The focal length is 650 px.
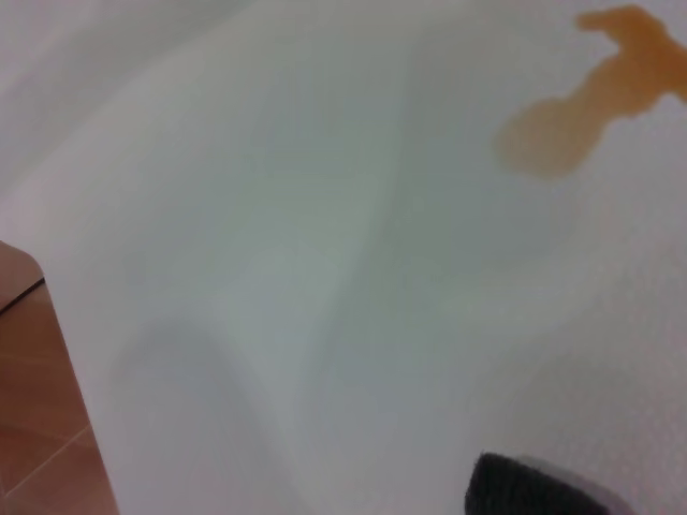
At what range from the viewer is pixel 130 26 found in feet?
1.320

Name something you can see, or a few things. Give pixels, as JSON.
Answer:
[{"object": "brown floor", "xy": [33, 408]}]

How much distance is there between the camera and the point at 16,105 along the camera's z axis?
1.384 ft

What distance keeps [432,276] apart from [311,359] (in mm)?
59

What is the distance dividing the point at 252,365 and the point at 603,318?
140 mm

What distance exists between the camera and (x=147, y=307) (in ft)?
1.022

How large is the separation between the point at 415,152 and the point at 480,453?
12.9cm

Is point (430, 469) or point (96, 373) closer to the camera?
point (430, 469)

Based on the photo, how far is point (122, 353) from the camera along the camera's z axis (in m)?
0.307

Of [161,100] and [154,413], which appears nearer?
[154,413]

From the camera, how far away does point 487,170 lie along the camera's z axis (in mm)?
266

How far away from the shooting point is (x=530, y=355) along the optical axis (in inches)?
9.07

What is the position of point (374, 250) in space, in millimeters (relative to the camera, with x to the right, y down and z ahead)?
(10, -4, 273)

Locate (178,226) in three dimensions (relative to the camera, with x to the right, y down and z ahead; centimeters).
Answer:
(-8.6, -1.6, 32.5)

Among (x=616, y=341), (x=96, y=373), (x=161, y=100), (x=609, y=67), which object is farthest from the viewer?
(x=161, y=100)

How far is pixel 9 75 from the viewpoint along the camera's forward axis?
1.436 ft

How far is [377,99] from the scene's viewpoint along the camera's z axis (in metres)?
0.303

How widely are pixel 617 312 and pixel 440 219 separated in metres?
0.077
